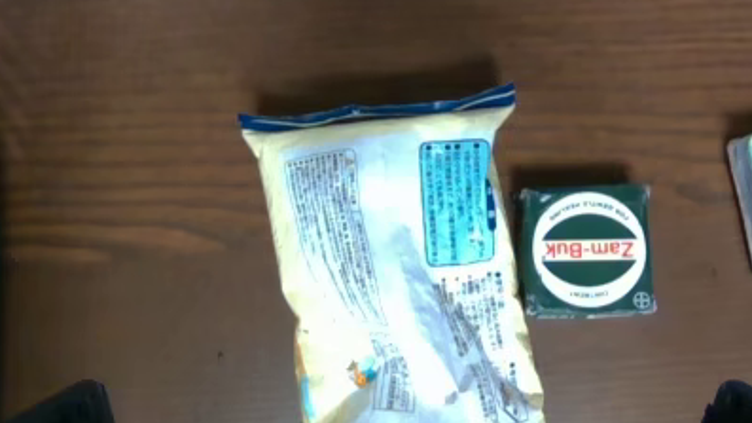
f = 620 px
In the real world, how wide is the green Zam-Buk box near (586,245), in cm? To grasp the green Zam-Buk box near (586,245), the gripper must open about 6.2 cm.
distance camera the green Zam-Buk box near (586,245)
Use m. The depth of the green Zam-Buk box near (586,245) is 0.298 m.
